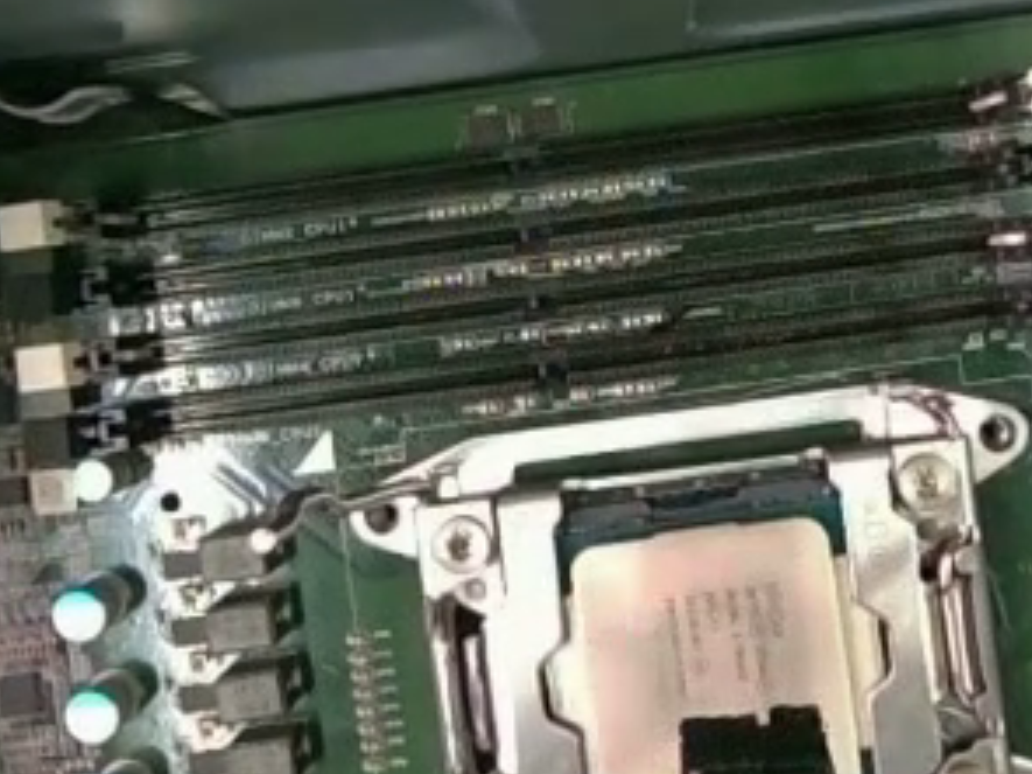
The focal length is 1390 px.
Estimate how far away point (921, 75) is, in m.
0.211
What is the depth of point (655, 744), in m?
0.202
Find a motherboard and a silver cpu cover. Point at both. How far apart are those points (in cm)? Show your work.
Motherboard: pixel (243, 523), depth ≈ 20.9 cm
Silver cpu cover: pixel (725, 618), depth ≈ 20.3 cm
Difference in the image plane ≈ 7.4 cm
Depth difference = 20.9 − 20.3 = 0.6 cm
Distance = √(difference in the image plane² + depth difference²) = √(7.4² + 0.6²) = 7.4 cm
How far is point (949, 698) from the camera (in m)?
0.205
